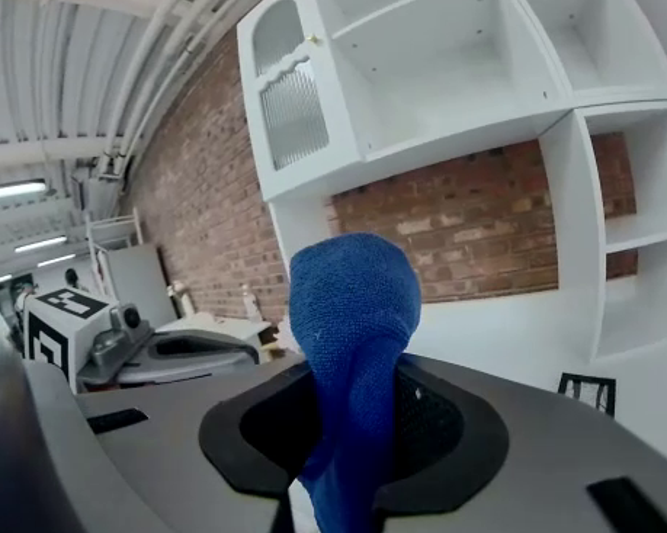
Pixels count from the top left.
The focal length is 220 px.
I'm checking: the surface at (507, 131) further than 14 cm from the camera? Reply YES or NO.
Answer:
YES
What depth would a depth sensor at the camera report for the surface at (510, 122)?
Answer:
approximately 26 cm
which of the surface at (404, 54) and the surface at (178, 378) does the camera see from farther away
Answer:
the surface at (404, 54)
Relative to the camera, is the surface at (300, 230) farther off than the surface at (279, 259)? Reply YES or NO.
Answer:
NO
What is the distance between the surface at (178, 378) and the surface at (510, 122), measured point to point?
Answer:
approximately 54 cm
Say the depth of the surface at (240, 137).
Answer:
approximately 98 cm
